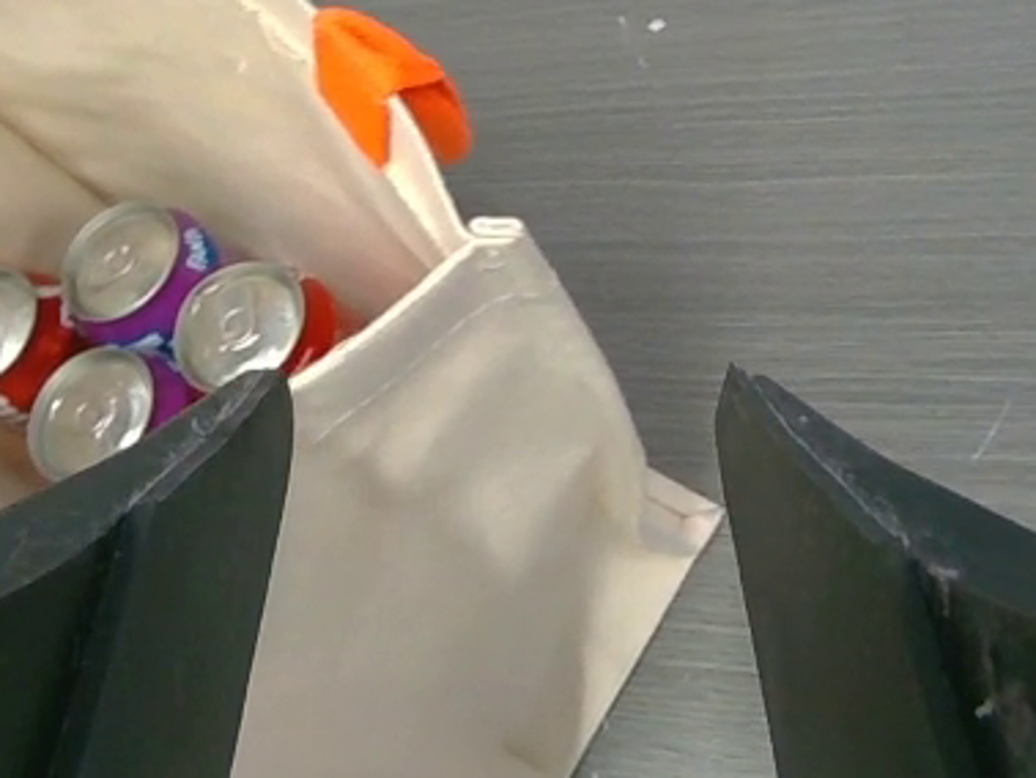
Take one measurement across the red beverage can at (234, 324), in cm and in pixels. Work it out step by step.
True size: about 6.3 cm
Edge pixels: (173, 337), (337, 303)
Apparent size = sqrt((337 - 173)^2 + (337 - 303)^2) = 167 px
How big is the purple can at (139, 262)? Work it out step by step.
True size: about 6.0 cm
Edge pixels: (91, 340), (172, 210)
Apparent size = sqrt((172 - 91)^2 + (340 - 210)^2) = 153 px
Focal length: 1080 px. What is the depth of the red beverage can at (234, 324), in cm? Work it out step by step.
Depth = focal length * true size / apparent size = 1080 * 6.3 / 167 = 40.7 cm
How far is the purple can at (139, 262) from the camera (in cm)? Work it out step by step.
Depth = focal length * true size / apparent size = 1080 * 6.0 / 153 = 42.4 cm
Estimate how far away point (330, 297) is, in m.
0.421
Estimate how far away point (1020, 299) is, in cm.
43.5
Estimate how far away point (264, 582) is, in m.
0.138
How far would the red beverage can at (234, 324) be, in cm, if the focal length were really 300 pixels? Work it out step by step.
Depth = focal length * true size / apparent size = 300 * 6.3 / 167 = 11.3 cm
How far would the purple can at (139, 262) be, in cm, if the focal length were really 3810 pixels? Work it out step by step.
Depth = focal length * true size / apparent size = 3810 * 6.0 / 153 = 149.4 cm
